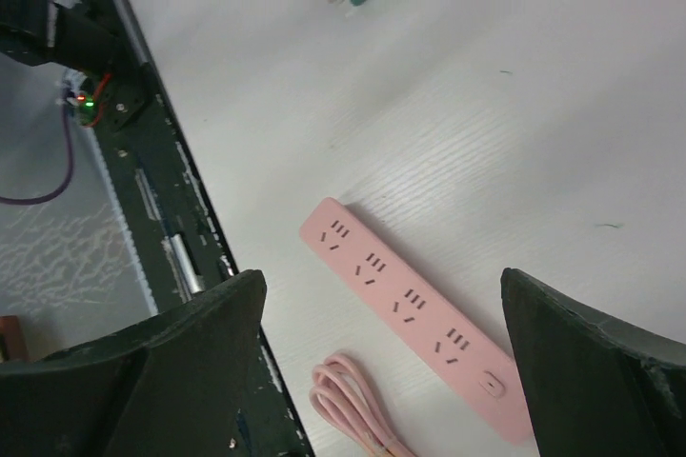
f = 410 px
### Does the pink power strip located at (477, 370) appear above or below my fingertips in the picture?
Below

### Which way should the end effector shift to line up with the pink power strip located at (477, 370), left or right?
Right

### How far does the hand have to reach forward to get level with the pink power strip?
2.3 cm

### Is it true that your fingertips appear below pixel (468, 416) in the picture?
No

